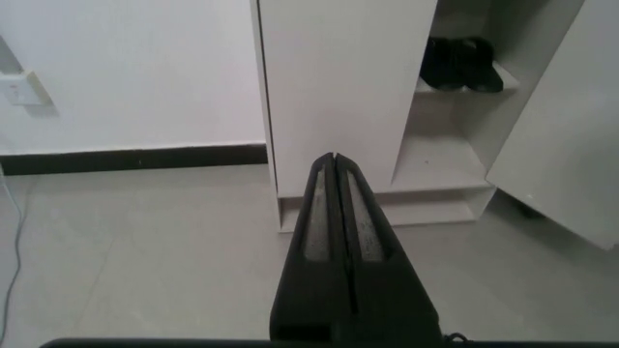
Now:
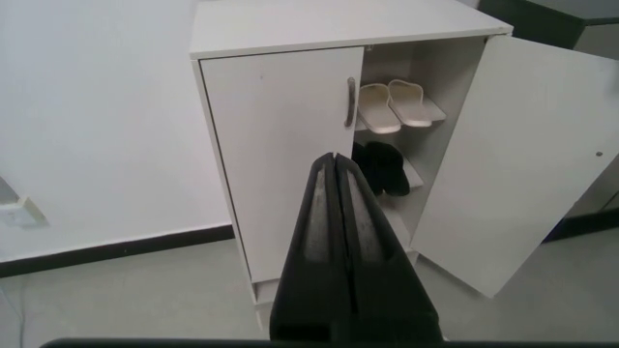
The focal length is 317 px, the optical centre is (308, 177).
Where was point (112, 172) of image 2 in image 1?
[128, 47]
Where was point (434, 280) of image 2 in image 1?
[512, 237]
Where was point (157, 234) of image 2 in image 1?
[175, 146]
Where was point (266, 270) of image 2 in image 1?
[298, 178]
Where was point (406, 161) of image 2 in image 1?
[495, 63]
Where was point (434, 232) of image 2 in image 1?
[532, 150]
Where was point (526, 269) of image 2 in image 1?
out of view
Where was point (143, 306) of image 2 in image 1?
[150, 222]
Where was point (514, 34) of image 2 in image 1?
out of view
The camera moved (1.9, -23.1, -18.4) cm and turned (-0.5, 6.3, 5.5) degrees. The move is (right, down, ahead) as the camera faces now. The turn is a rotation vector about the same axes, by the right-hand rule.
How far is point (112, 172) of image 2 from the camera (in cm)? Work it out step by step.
In image 1: (128, 47)
Lens distortion: small
Without the rotation = (128, 47) rotated by (0.5, -6.3, -5.5) degrees = (65, 55)
Disparity in y = 55 - 172 = -117 px
Pixels from centre = 55 - 177 = -122 px
Depth = (focal length * move down - pixels from centre * move ahead) / disparity = (317 * (-23.1) - (-122) * (-18.4)) / (-117) = (-7322.7 - 2244.8) / (-117) = -9567.5 / (-117) = 81.8 cm
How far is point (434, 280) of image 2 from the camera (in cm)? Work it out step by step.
In image 1: (512, 237)
Lens distortion: small
Without the rotation = (512, 237) rotated by (0.5, -6.3, -5.5) degrees = (470, 214)
Disparity in y = 214 - 280 = -66 px
Pixels from centre = 214 - 177 = 37 px
Depth = (focal length * move down - pixels from centre * move ahead) / disparity = (317 * (-23.1) - 37 * (-18.4)) / (-66) = (-7322.7 - (-680.8)) / (-66) = -6641.9 / (-66) = 100.6 cm
